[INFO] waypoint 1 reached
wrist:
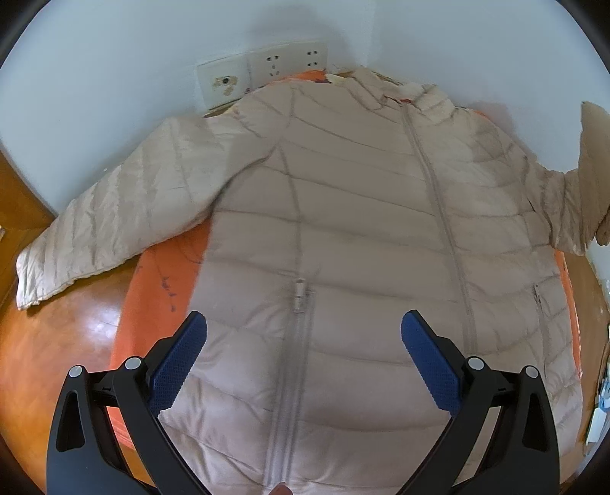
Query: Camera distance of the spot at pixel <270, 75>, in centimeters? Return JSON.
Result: {"result_cm": 33.4}
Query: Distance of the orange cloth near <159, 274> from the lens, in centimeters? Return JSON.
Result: {"result_cm": 18.2}
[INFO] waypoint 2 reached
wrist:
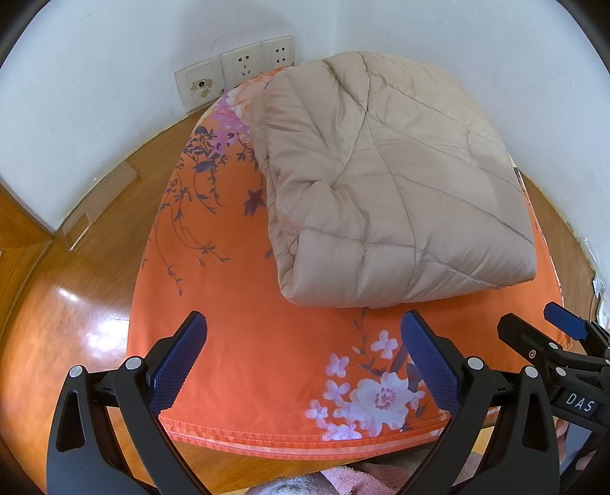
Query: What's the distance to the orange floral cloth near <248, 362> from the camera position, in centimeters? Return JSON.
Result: {"result_cm": 16.8}
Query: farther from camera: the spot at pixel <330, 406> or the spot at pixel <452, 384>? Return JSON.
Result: {"result": "spot at pixel <330, 406>"}
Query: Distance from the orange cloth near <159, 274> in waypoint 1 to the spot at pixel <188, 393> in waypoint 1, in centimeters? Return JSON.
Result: {"result_cm": 10.7}
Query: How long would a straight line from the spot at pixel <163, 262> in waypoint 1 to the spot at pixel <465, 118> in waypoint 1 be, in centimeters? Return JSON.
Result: {"result_cm": 44.4}
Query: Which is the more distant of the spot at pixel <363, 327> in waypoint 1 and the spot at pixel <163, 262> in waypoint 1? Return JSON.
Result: {"result": "spot at pixel <163, 262> in waypoint 1"}
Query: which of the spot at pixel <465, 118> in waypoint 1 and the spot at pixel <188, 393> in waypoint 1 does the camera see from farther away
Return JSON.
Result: {"result": "spot at pixel <465, 118> in waypoint 1"}
